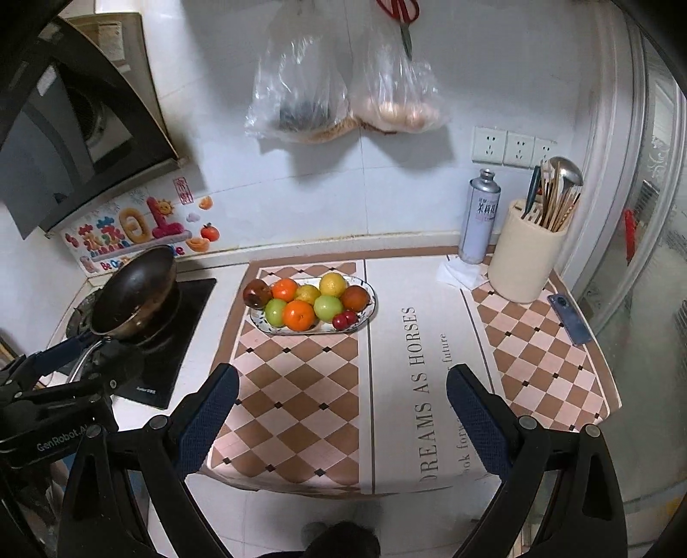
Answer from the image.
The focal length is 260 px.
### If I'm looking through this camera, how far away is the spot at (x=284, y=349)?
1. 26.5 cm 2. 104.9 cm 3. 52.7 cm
3.

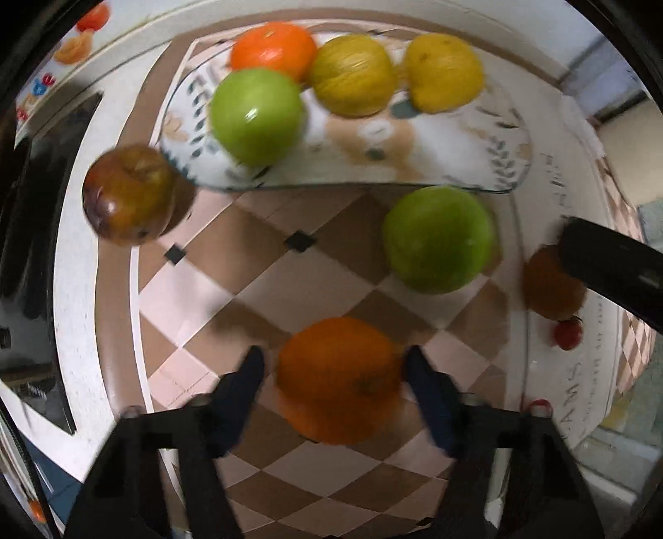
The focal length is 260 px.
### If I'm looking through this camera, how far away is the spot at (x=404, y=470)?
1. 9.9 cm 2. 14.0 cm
2.

